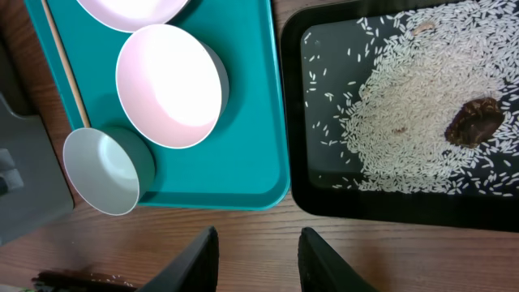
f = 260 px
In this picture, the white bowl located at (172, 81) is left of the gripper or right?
left
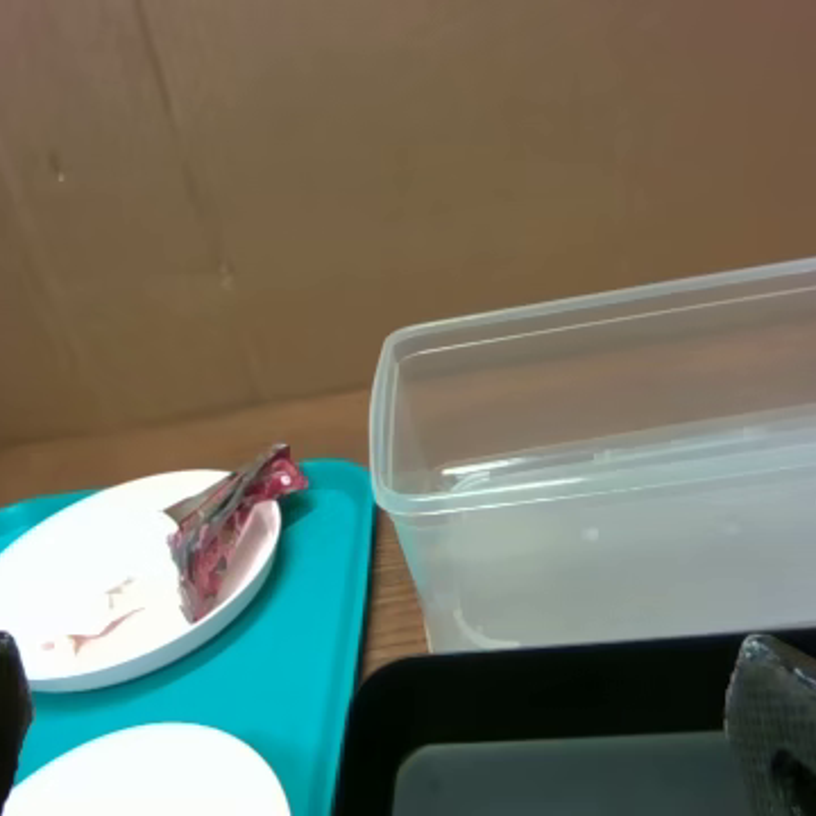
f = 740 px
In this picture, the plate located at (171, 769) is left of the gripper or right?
left
